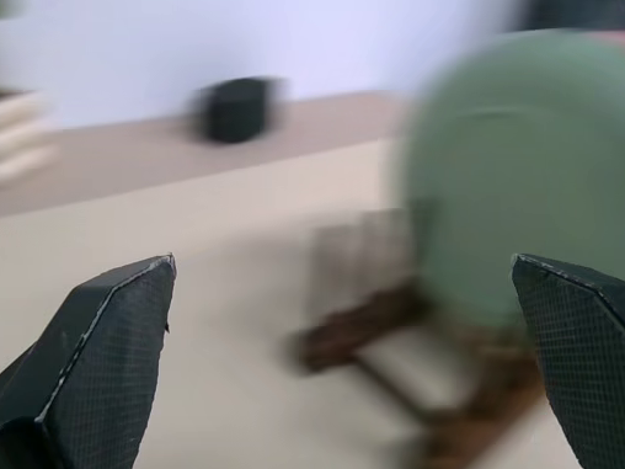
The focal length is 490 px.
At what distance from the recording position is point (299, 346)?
1.003ft

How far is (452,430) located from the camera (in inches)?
9.87

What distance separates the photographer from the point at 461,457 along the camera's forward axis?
241mm

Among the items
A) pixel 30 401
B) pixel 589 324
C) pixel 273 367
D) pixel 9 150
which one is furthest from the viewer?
pixel 9 150

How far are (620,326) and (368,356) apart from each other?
251 millimetres

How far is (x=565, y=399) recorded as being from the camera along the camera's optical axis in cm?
8.6

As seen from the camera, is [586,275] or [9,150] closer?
[586,275]

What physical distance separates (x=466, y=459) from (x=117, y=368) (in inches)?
8.58

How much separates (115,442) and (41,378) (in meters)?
0.018

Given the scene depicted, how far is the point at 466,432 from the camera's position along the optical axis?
0.251 m

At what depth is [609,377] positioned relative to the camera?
0.239 ft

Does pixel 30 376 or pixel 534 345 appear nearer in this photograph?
pixel 30 376

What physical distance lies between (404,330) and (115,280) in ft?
0.936

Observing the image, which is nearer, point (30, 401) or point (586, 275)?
point (30, 401)

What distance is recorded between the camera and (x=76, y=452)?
0.061 m

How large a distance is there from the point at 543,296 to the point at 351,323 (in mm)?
230

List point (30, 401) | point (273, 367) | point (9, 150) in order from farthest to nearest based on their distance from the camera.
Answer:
point (9, 150) > point (273, 367) > point (30, 401)

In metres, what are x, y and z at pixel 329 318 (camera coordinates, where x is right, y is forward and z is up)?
(0.010, 0.319, -0.054)

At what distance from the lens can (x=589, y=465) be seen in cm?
7.8

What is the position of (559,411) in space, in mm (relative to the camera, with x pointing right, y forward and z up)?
(44, 88, -32)

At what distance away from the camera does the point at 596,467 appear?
3.00 inches

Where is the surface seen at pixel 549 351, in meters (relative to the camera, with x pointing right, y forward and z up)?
(0.044, 0.091, -0.022)
